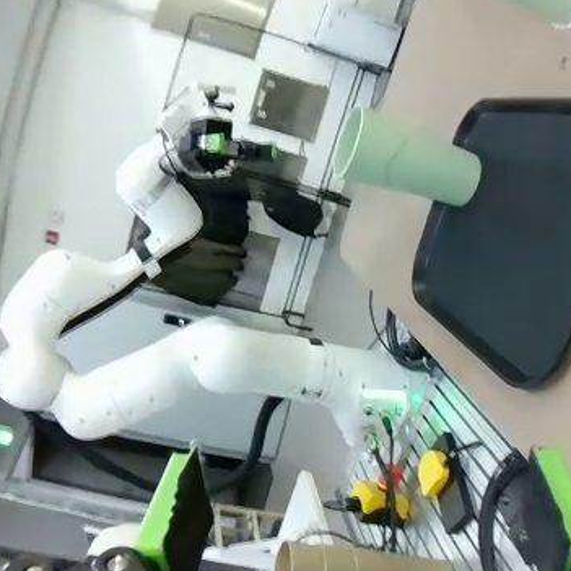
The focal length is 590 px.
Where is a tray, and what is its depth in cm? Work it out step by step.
Location: (527, 233)
Edges: (478, 355), (565, 99)
Apparent size = √((565 - 478)² + (355 - 99)²) = 270 px
Physical size ≈ 26.3 cm
Distance from the camera = focal length × physical size / apparent size = 590 × 26.3 / 270 = 57.5 cm
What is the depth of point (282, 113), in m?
4.25
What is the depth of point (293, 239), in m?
4.46
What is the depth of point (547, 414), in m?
0.47
